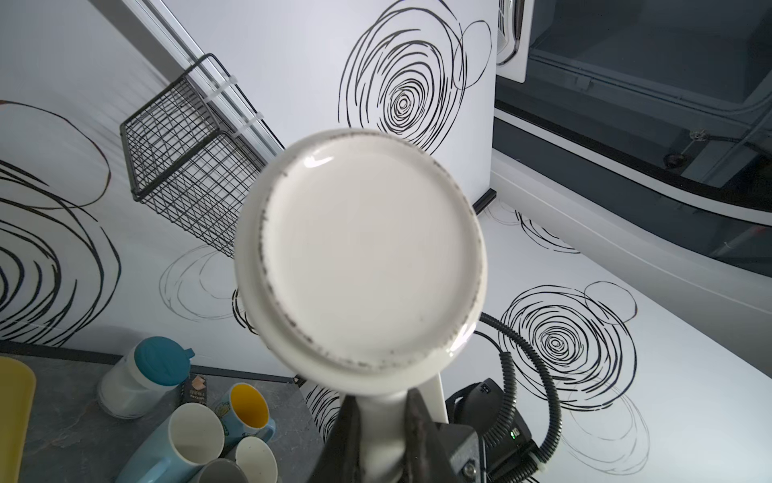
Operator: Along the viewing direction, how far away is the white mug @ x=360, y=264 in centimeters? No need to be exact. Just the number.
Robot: 7
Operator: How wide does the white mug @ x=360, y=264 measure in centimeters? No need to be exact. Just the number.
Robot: 7
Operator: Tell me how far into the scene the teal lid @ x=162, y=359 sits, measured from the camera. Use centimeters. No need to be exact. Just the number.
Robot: 42
